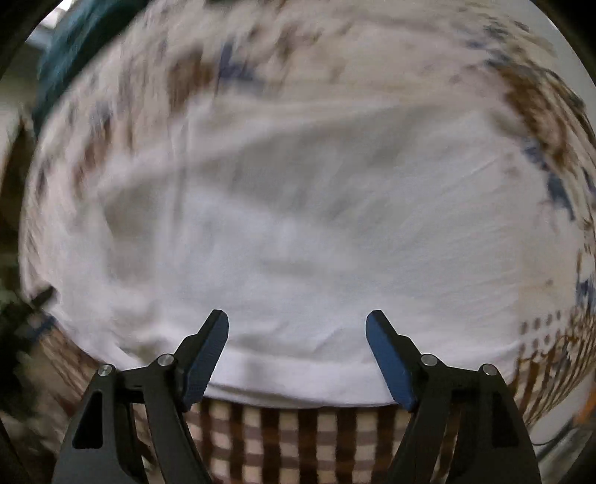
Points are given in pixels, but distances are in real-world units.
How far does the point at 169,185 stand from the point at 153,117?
0.240 feet

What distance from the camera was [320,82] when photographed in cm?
11.4

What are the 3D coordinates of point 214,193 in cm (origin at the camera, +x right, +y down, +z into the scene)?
(-5.1, -3.6, 13.3)

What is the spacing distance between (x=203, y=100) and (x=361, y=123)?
0.113m

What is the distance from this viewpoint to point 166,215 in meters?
0.142

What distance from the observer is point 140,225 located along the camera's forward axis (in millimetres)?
147

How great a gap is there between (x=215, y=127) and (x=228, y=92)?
29mm

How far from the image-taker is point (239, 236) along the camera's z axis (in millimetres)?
133

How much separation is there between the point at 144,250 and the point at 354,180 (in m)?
0.156

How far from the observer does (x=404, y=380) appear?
66 mm

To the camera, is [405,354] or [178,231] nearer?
[405,354]

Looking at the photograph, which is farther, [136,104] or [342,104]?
[136,104]

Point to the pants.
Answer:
[298, 231]

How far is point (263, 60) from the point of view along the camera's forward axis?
12.0cm

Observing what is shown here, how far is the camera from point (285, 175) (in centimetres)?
12.5

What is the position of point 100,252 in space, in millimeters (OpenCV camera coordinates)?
(-183, 1, 156)

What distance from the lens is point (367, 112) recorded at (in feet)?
0.360

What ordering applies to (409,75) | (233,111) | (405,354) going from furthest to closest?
(233,111)
(409,75)
(405,354)
